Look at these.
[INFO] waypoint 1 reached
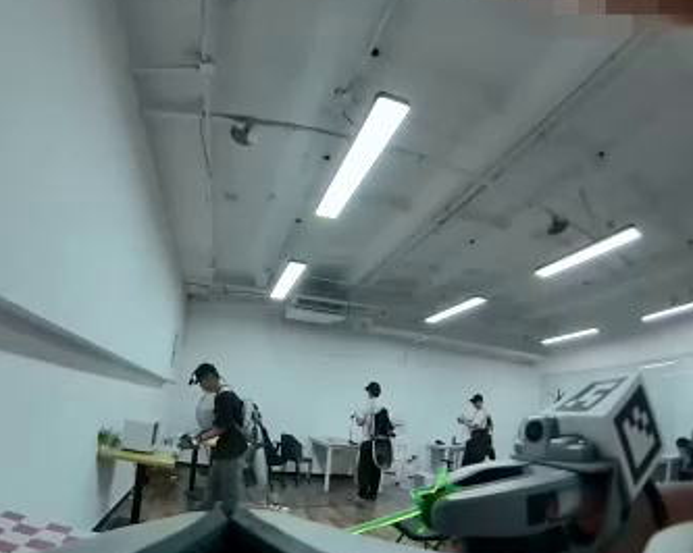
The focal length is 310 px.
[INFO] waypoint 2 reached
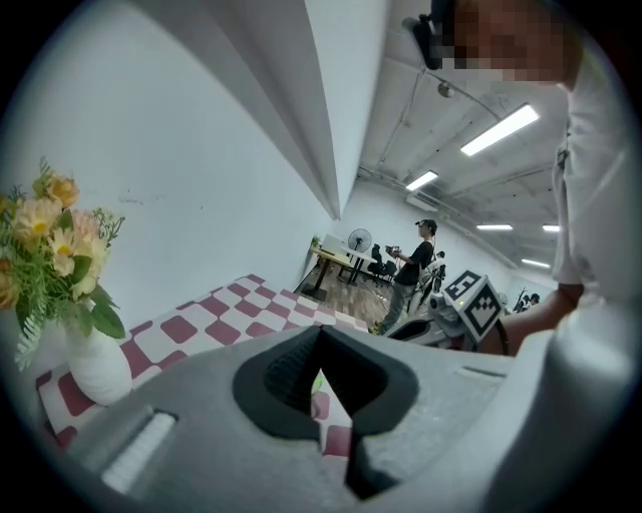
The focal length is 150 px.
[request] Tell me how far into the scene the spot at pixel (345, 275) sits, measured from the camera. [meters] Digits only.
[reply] 4.07
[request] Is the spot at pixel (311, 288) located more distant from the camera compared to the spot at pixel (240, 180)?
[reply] yep
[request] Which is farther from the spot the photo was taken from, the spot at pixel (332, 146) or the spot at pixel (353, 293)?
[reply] spot at pixel (353, 293)
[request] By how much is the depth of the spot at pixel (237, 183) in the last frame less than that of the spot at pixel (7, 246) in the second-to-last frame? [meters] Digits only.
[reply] 0.20
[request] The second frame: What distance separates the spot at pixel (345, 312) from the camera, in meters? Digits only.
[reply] 2.33
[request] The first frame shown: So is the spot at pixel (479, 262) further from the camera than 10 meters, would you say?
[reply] nope
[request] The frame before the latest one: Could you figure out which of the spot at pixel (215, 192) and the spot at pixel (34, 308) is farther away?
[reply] spot at pixel (215, 192)
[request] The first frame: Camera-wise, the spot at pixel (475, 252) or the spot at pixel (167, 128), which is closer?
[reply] spot at pixel (167, 128)
